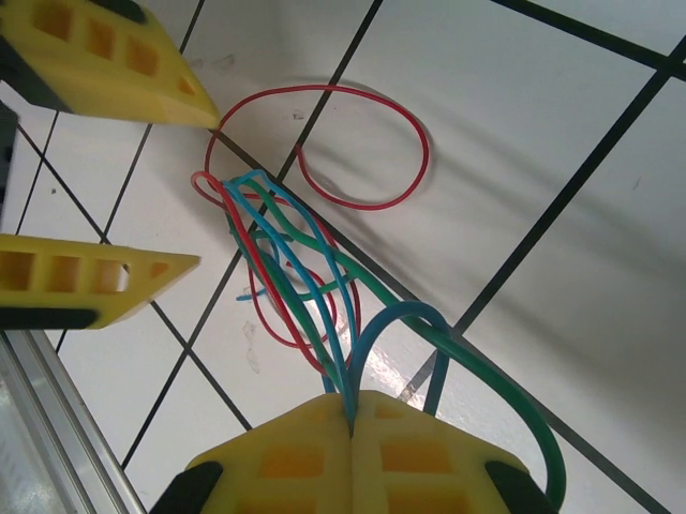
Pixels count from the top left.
The distance between the lens and pixel 308,374 is 179mm.
The Euclidean distance from pixel 143,322 to pixel 193,57 measures 147mm.
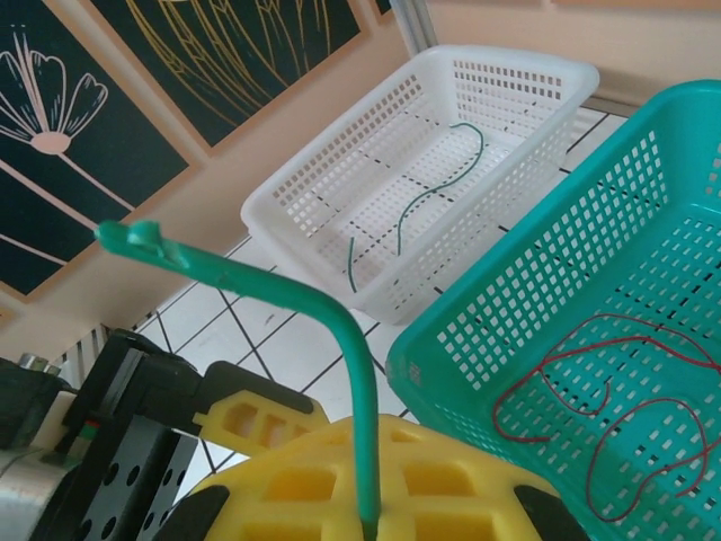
The distance between the lens and pixel 104,209 is 645mm.
The Euclidean distance from pixel 45,191 to pixel 484,19 measures 656mm.
